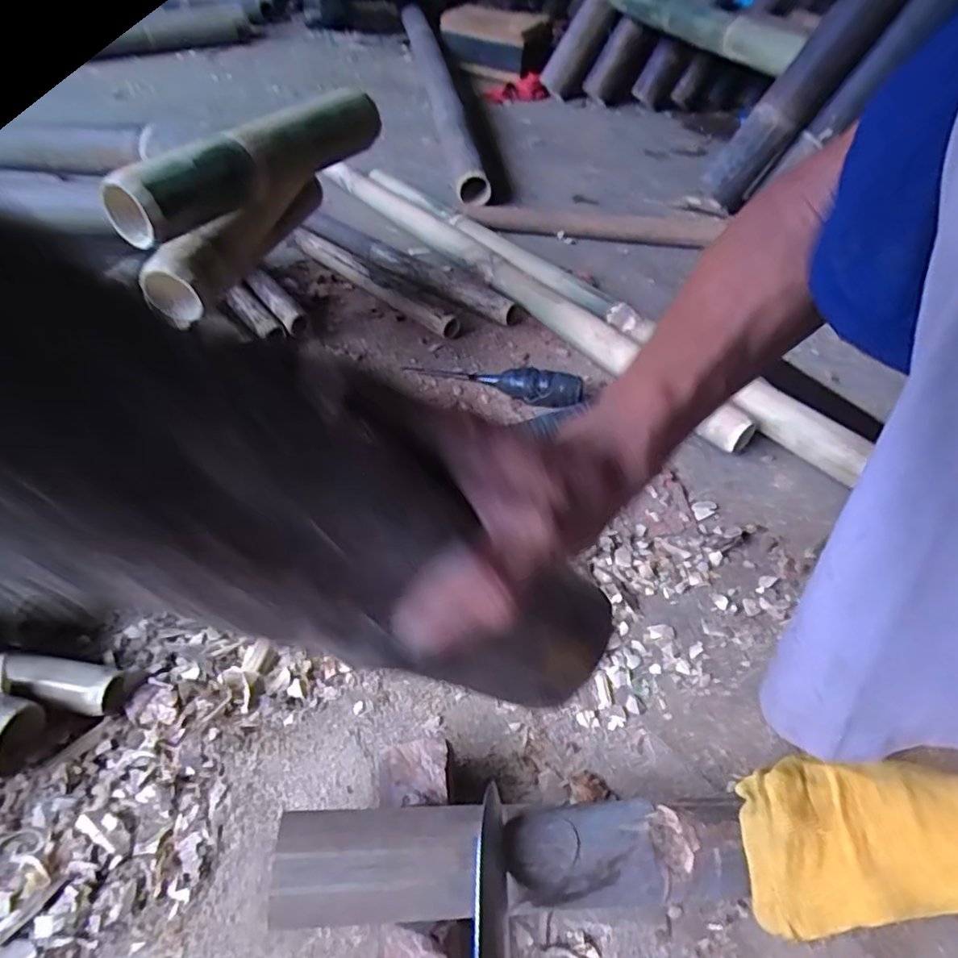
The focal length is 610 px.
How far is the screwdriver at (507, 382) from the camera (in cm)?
66.5
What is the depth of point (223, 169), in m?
0.491
